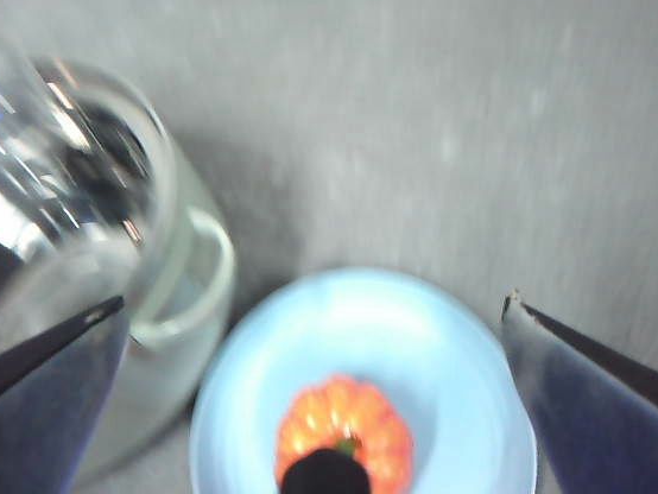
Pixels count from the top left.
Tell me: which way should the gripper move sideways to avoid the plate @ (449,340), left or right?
left
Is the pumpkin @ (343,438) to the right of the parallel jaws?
yes
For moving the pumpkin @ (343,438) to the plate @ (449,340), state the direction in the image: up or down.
up
